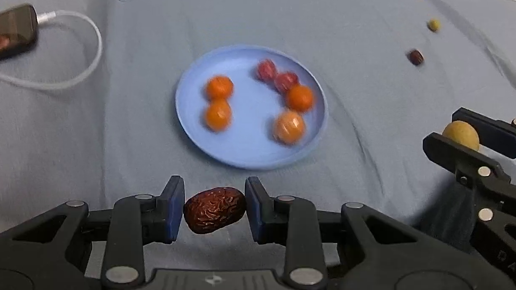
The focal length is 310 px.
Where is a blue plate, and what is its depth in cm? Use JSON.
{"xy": [192, 97], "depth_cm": 41.4}
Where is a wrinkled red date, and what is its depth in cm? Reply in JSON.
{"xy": [214, 209], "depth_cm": 12.9}
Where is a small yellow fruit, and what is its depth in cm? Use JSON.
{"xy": [434, 25], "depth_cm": 51.6}
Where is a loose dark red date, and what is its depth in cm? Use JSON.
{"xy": [415, 57], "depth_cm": 46.5}
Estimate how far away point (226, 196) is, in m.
0.13
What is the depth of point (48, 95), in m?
0.28
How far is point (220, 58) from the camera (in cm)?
44.7
